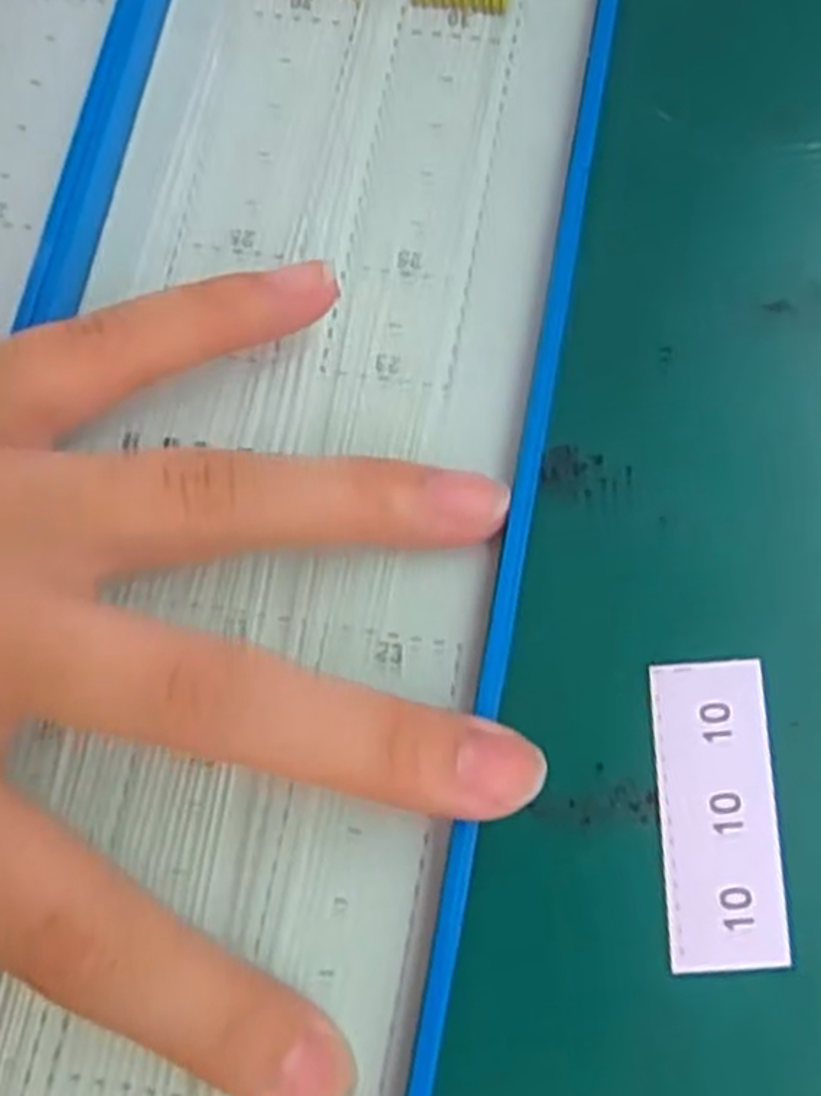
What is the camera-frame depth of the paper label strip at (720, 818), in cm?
16.3
